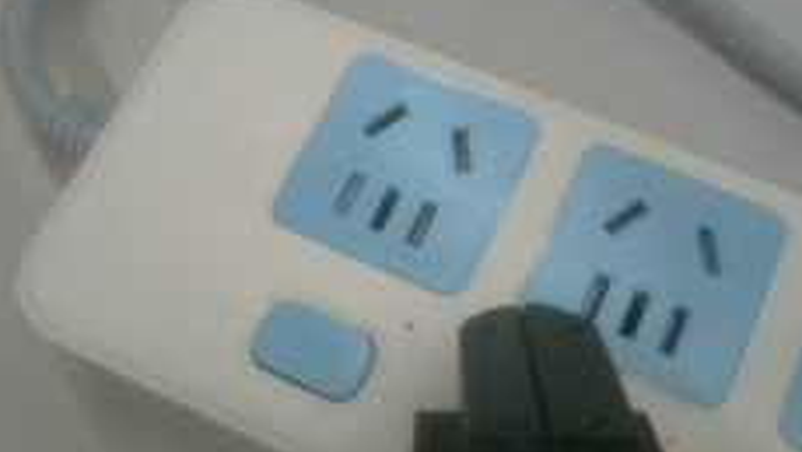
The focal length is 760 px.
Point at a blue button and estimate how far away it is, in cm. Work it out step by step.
Pixel: (313, 348)
Edge pixels: (261, 323), (364, 375)
Apparent span = sqrt((364 - 261)^2 + (375 - 323)^2) = 115 px
Actual span ≈ 1.8 cm
Depth = focal length * actual span / apparent span = 760 * 1.8 / 115 = 11.9 cm
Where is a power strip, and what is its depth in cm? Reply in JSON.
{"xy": [334, 194], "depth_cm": 12.2}
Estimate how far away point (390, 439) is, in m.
0.11
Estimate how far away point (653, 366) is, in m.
0.11
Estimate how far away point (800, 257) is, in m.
0.12
